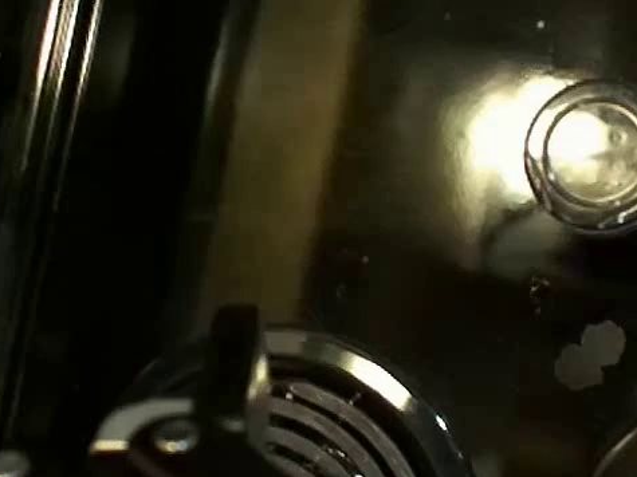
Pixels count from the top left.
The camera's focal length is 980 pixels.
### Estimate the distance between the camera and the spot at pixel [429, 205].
Approx. 41.7 centimeters.

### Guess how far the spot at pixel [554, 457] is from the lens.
Approx. 39.8 centimeters.

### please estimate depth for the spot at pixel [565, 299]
Approx. 39.8 centimeters.

